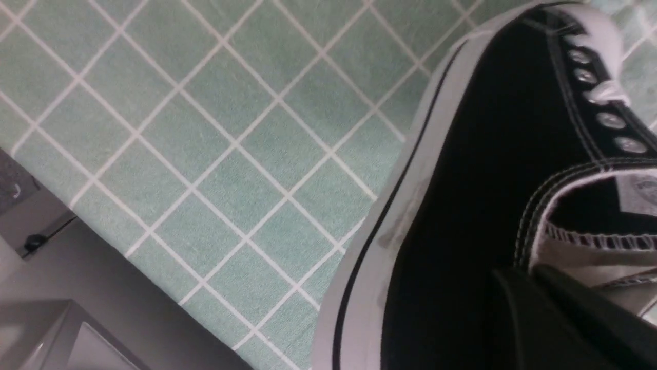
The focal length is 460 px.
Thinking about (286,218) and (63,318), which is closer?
(286,218)

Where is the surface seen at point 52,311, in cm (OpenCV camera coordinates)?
(-29.8, 13.2, 50.3)

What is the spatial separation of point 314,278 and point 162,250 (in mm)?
103

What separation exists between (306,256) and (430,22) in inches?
6.79

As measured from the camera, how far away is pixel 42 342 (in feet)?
1.538

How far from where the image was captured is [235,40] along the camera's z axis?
293 millimetres

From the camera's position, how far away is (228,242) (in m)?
0.312

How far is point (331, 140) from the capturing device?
0.306m

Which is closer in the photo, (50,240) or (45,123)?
(45,123)

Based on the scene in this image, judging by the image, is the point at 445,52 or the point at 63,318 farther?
the point at 63,318

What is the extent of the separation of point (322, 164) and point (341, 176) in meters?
0.015

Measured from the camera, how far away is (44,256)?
1.737 feet

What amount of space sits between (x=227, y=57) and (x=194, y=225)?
0.111 metres

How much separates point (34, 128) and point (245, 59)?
0.141 m

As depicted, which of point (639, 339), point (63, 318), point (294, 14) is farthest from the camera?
point (63, 318)

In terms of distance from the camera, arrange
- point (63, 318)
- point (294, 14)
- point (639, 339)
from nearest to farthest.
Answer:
point (639, 339) → point (294, 14) → point (63, 318)

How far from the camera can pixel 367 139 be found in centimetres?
30.7

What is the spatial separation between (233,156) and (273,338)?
128mm

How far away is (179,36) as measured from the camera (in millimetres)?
292

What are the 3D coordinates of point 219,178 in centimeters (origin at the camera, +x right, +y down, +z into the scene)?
(-7.2, -0.7, 30.6)

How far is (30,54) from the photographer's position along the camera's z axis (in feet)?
0.952

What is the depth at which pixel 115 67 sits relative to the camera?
11.54 inches

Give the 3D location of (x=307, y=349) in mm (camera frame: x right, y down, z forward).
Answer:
(-15, 112, 326)
